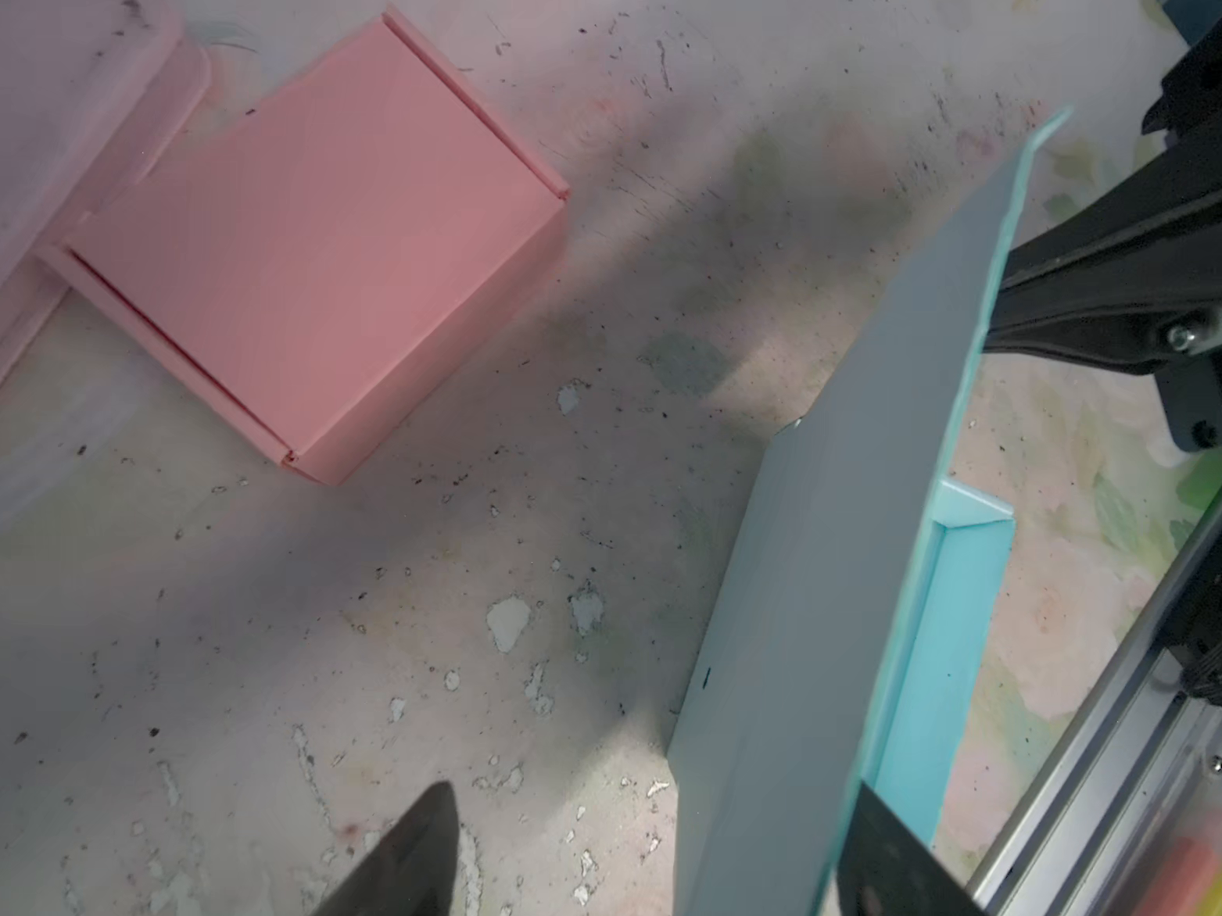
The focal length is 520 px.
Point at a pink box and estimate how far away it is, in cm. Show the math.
Pixel: (314, 261)
Opposite edges: (181, 379), (474, 93)
Apparent span = sqrt((474 - 181)^2 + (379 - 93)^2) = 409 px
Real span ≈ 15.3 cm
Distance = focal length * real span / apparent span = 520 * 15.3 / 409 = 19.5 cm
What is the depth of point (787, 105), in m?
0.308
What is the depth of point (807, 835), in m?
0.082
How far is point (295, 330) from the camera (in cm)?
19.2
